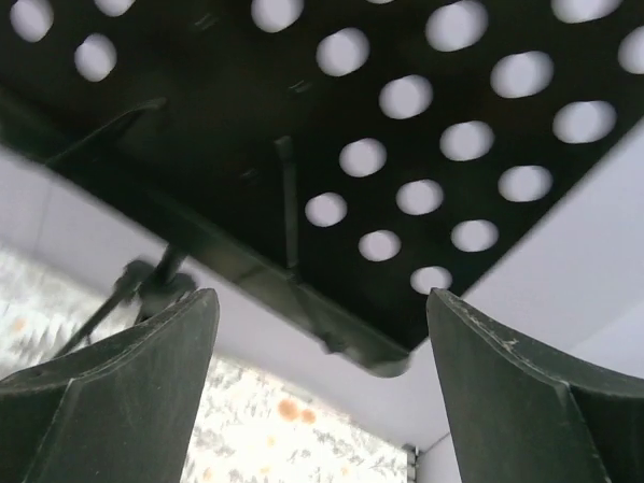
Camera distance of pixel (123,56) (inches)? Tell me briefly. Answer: Pixel (123,56) appears at a camera distance of 10 in.
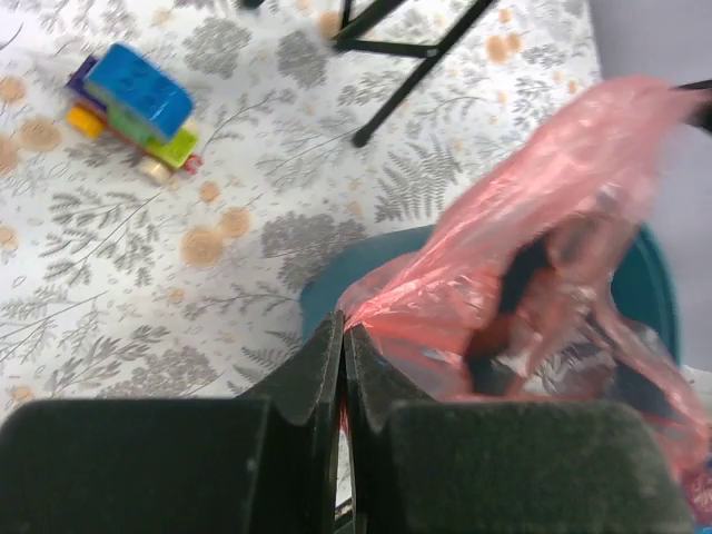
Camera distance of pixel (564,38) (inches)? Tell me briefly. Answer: Pixel (564,38) appears at a camera distance of 27 in.
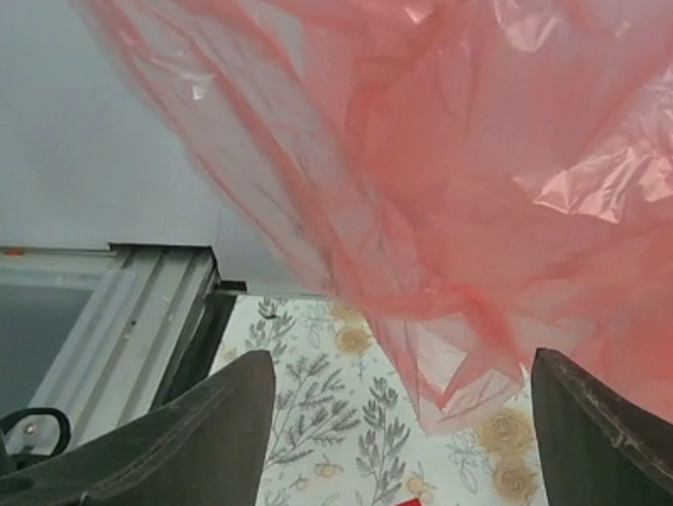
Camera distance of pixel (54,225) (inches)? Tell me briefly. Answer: Pixel (54,225) appears at a camera distance of 25 in.
